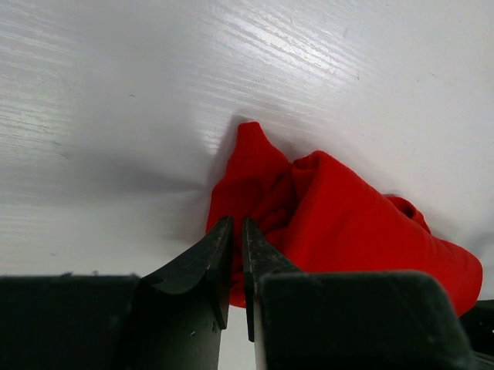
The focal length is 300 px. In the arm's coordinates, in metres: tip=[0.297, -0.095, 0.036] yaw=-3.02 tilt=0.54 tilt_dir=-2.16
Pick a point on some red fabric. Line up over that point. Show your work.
Red fabric: pixel (314, 210)
Going straight down, the gripper lands at: (228, 207)
Error right in the picture: about 0.031 m
Error up in the picture: about 0.010 m
Picture right, in the arm's axes = (cos(yaw), sin(yaw)) = (cos(-3.02), sin(-3.02)) = (-0.993, -0.121)
Picture up, in the arm's axes = (-sin(yaw), cos(yaw)) = (0.121, -0.993)
Move = error right * picture right + error up * picture up = 0.031 * (-0.993, -0.121) + 0.010 * (0.121, -0.993) = (-0.030, -0.014) m
New position = tip + move = (0.297, -0.095) + (-0.030, -0.014) = (0.267, -0.109) m
Distance to move = sqrt((-0.030)^2 + (-0.014)^2) = 0.033 m
Already lined up (within 0.02 m)? 0.033 >= 0.02, so no
